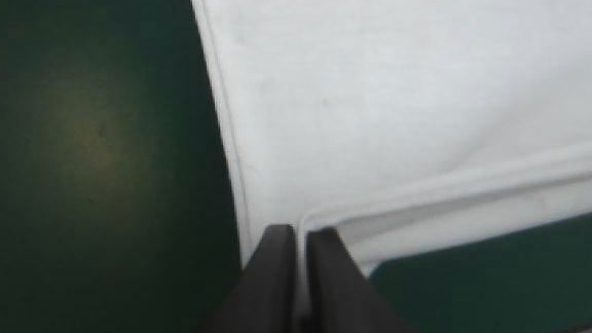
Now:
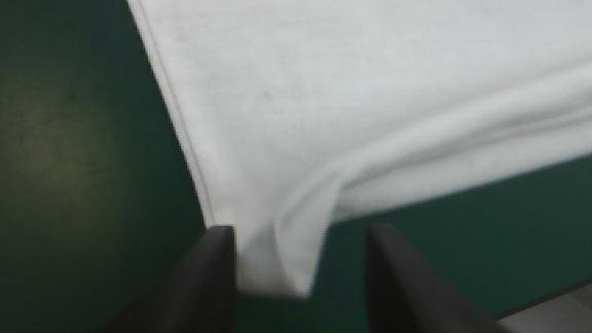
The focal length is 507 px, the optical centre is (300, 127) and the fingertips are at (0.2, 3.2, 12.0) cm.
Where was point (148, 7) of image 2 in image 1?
[211, 7]
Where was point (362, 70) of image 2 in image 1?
[428, 85]
